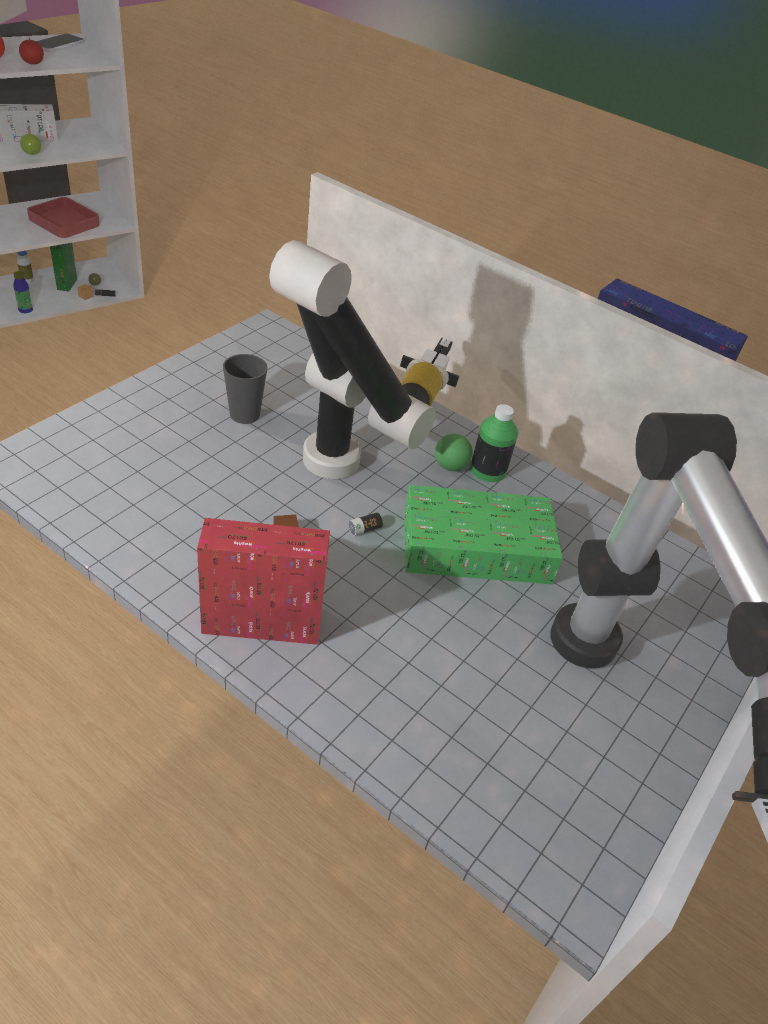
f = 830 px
i need the depth for the box seen at x=261, y=580
A rough figure will do. Answer: Roughly 1.1m from the viewpoint.
Give me the range from the camera to the battery seen at x=365, y=523. A rough figure will do. Answer: Roughly 1.3m.
Guess how far the bottle seen at x=495, y=445 is from the lens. A rough figure will do. Answer: Estimated at 1.4m.
Camera distance of pixel x=422, y=48? A rough figure will do. Answer: 5.7m.
At what distance from the camera does pixel x=658, y=862 appear? A rough figure will do. Answer: It's 1.0m away.
Which of the two, pixel x=369, y=527 or pixel x=81, y=82, is further from the camera? Answer: Probably pixel x=81, y=82.
